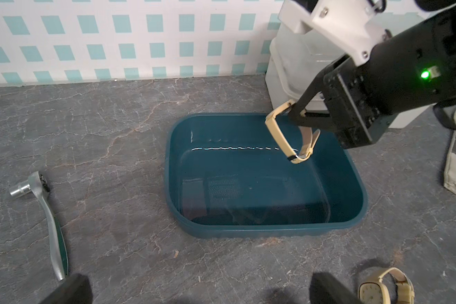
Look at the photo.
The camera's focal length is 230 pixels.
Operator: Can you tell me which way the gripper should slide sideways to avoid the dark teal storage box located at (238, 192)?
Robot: left
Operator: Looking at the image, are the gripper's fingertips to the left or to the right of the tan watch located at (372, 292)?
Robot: left
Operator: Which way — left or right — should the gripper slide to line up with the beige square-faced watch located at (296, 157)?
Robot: right
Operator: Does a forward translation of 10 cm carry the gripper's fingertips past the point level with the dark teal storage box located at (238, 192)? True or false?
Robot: false
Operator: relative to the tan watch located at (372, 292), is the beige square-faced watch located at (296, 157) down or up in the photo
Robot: up
